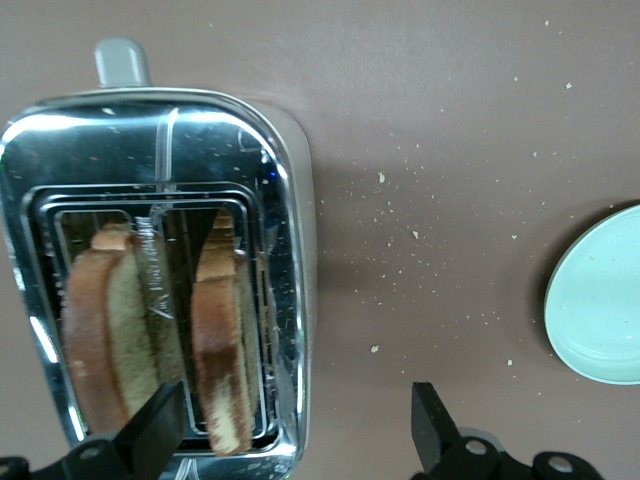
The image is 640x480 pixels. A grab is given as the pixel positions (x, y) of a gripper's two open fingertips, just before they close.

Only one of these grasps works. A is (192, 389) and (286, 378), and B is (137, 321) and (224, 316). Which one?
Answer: A

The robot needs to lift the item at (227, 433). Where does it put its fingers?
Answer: [[191, 357], [276, 350]]

